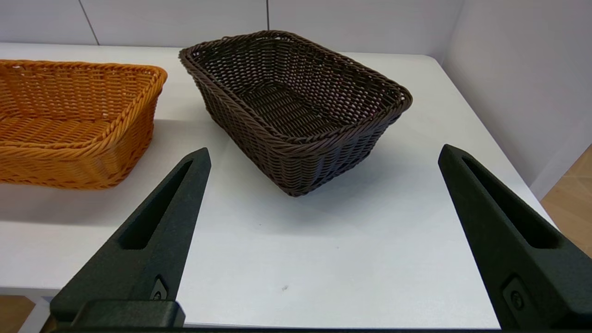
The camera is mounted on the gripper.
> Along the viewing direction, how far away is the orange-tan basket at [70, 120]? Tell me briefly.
It's 48.2 cm away.
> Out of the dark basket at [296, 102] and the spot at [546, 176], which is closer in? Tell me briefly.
The spot at [546, 176] is closer to the camera.
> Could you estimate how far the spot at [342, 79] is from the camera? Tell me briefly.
44.8 cm or so.
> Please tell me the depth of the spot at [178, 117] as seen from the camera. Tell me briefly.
Around 48.5 cm.
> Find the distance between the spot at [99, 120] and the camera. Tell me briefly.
Looks like 48.0 cm.
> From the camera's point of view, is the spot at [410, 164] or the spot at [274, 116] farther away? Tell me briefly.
The spot at [274, 116] is the more distant one.
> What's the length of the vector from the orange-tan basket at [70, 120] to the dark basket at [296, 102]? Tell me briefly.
The distance is about 37.1 cm.
